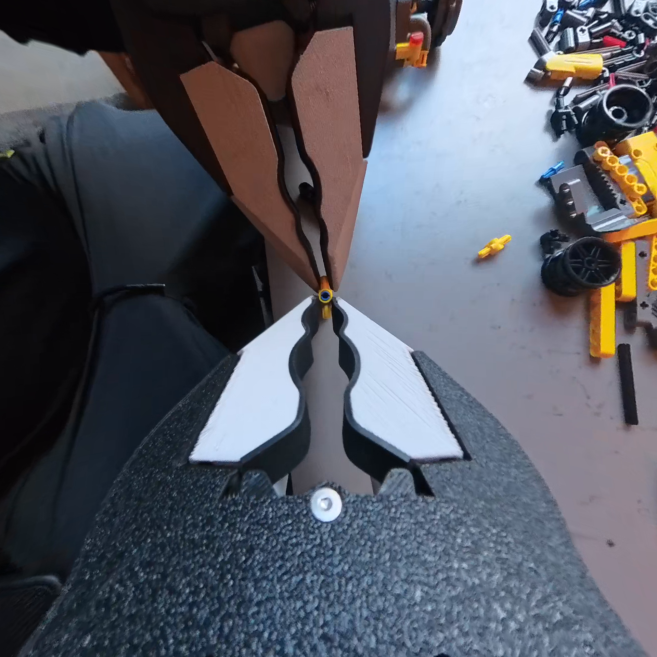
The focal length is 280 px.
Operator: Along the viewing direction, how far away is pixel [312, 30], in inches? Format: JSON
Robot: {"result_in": 3.9}
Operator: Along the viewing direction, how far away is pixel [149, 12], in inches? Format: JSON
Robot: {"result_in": 3.5}
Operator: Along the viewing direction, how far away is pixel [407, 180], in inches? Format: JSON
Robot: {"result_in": 7.5}
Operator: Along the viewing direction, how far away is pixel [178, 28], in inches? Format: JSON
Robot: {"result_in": 3.6}
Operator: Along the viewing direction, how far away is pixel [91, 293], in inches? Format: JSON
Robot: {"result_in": 10.7}
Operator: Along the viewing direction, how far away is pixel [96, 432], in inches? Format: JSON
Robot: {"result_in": 9.8}
